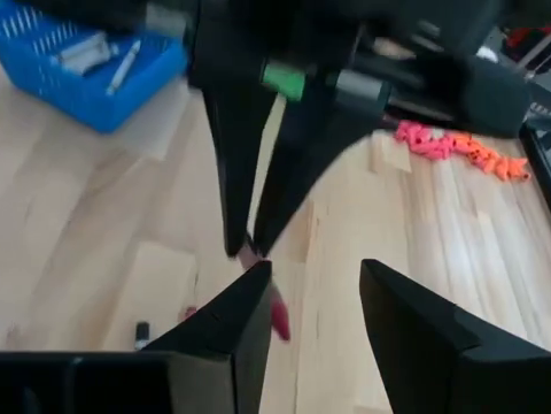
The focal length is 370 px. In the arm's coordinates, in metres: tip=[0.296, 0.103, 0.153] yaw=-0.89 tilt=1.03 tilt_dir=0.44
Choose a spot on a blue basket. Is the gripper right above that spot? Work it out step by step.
Blue basket: pixel (47, 81)
Where the gripper would land: (199, 383)
Offset right in the picture ≈ -0.149 m
Offset up in the picture ≈ 0.190 m
Picture right, in the arm's axes = (cos(yaw), sin(yaw)) = (cos(-0.89), sin(-0.89)) = (0.629, -0.777)
Picture up, in the arm's axes = (-sin(yaw), cos(yaw)) = (0.777, 0.629)
Move = offset right × picture right + offset up × picture up = -0.149 × (0.629, -0.777) + 0.190 × (0.777, 0.629) = (0.054, 0.235) m
Goal = tip + move = (0.296, 0.103) + (0.054, 0.235) = (0.350, 0.338) m
Length of the move = √(0.054² + 0.235²) = 0.241 m
Lined up (within 0.02 m)? 0.241 ≥ 0.02, so no
